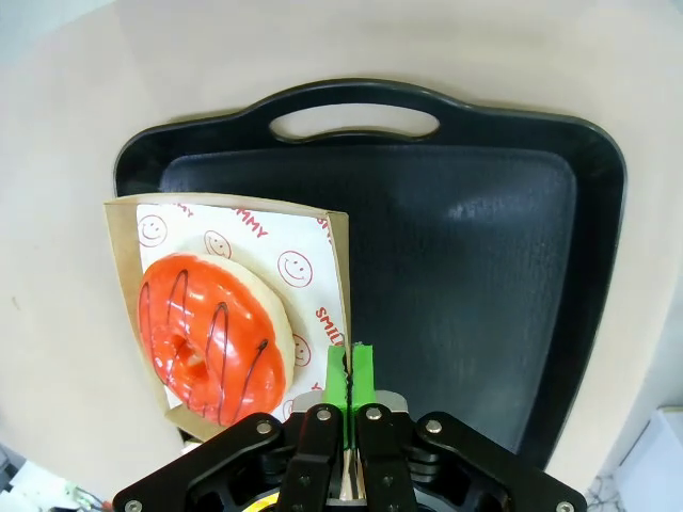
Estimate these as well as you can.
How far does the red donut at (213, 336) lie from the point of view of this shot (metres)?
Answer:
Roughly 0.149 metres
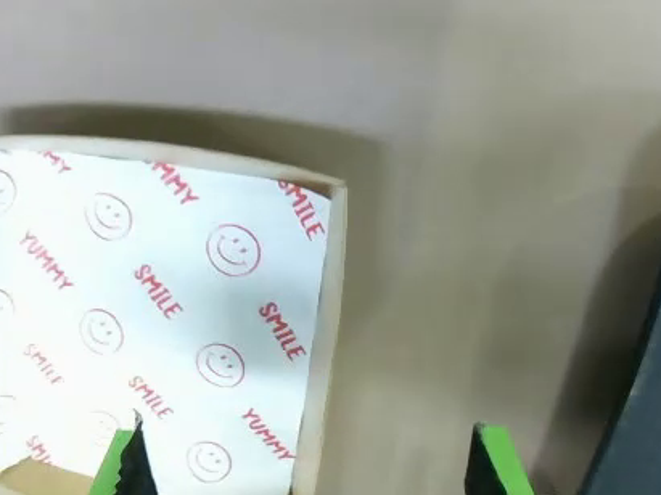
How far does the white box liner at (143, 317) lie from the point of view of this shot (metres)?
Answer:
Roughly 0.188 metres
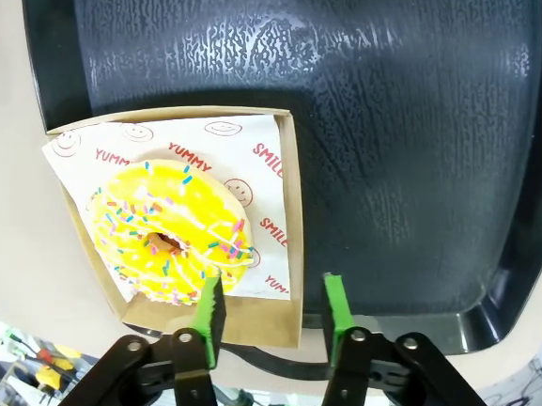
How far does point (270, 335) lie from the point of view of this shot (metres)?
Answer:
Roughly 0.197 metres
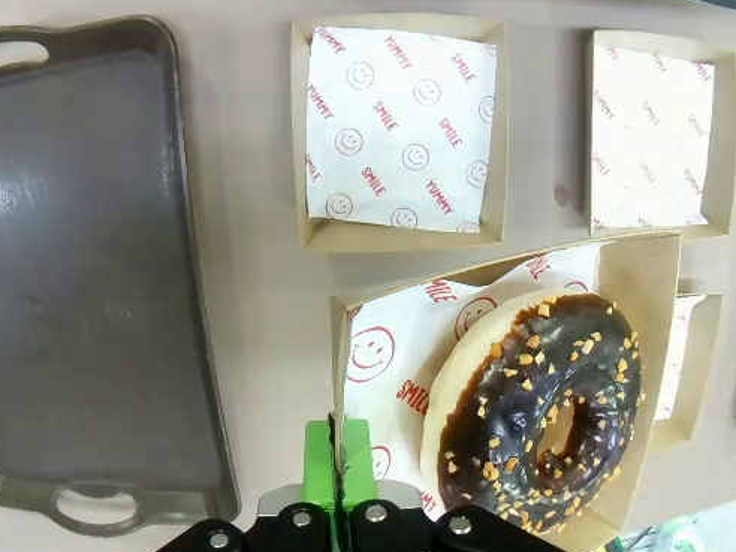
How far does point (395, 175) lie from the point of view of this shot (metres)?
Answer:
Roughly 0.361 metres
